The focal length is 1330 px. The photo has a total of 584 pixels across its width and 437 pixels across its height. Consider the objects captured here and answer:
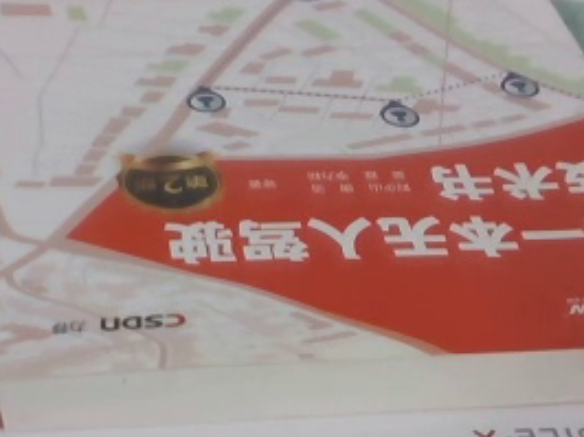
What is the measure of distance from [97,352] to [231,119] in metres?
0.11

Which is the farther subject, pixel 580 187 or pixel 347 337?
pixel 580 187

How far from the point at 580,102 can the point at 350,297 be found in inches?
4.64

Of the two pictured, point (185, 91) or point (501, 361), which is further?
point (185, 91)

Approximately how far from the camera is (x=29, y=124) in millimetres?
384

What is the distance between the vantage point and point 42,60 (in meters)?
0.42

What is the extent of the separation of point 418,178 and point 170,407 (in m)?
0.10

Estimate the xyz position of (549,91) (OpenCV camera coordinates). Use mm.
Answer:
(75, -36, 402)

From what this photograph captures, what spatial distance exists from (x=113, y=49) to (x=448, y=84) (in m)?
0.10

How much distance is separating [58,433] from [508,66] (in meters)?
0.19

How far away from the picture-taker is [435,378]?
30.5 centimetres

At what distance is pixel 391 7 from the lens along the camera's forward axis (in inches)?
17.55

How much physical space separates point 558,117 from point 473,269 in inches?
3.15

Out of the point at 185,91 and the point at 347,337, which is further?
the point at 185,91

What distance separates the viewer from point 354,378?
0.30 meters

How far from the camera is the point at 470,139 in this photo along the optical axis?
1.243 feet

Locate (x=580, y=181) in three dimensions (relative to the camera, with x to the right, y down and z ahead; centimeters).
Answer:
(7.6, -0.9, 36.2)

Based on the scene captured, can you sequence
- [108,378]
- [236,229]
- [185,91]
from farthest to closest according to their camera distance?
1. [185,91]
2. [236,229]
3. [108,378]

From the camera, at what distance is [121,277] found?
0.32 metres

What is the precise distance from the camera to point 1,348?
30.0 cm

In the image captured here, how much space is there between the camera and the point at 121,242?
336mm

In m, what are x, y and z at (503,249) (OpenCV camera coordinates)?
(0.052, 0.008, 0.335)

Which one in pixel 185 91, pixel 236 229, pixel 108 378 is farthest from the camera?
pixel 185 91
